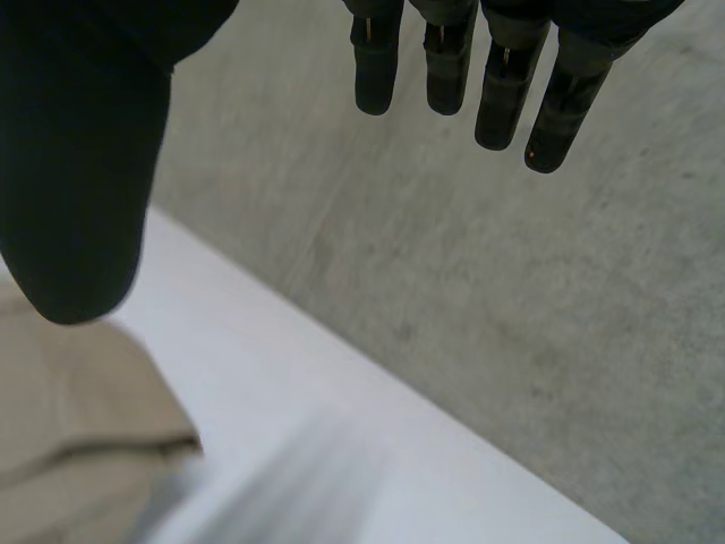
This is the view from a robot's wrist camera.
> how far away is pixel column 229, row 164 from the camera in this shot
~0.75 m
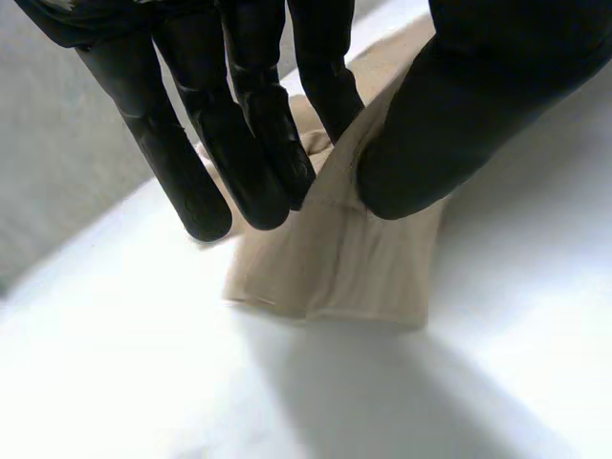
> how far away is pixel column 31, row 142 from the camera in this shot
~0.60 m
